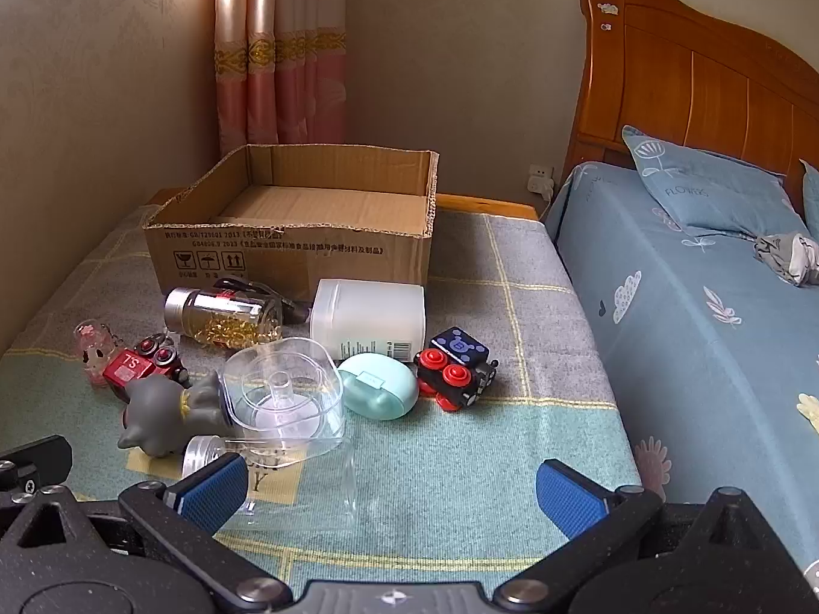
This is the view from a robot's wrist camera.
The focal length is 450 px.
**How about the black toy train near (457, 370), does it exceed 11 cm across? Answer yes or no.**
no

**Depth-wise, which is further back, the white bottle near (356, 316) or the cardboard box near (340, 197)?**
The cardboard box, by depth.

**Find the real distance, not the image one, between the white bottle near (356, 316) and the black toy train near (457, 370). Measure in centimeters. No need to be exact.**
It comes to 8 cm.

